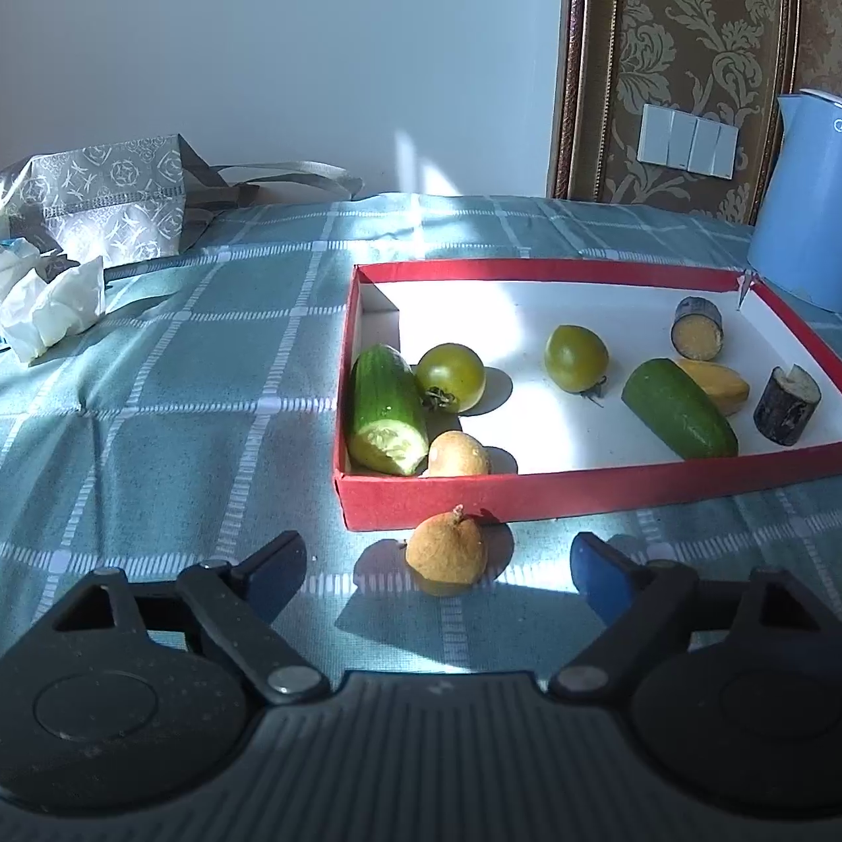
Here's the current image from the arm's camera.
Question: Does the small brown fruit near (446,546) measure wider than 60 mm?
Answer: No

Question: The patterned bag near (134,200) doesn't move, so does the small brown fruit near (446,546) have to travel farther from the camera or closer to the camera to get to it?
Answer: Farther

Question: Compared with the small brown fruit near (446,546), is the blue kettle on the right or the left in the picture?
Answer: Right

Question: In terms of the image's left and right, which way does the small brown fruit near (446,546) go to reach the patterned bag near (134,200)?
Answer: Left

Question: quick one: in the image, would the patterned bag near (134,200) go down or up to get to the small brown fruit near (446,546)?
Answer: Down

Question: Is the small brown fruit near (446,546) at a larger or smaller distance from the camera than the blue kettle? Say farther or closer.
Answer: Closer

